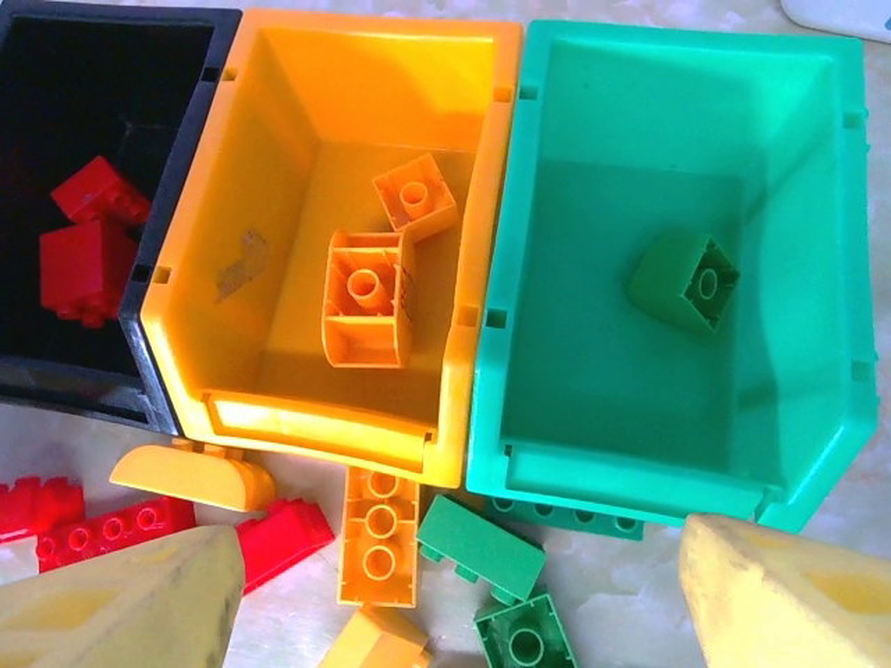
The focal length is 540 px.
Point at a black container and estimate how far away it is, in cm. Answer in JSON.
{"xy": [113, 82], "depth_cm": 28.0}
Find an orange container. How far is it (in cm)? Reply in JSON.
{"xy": [329, 100], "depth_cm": 26.1}
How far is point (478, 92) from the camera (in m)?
0.240
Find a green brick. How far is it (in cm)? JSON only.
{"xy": [487, 553], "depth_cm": 20.7}
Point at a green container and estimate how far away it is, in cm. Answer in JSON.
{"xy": [620, 407], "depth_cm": 24.2}
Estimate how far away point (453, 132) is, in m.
0.270
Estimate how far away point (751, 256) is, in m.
0.240
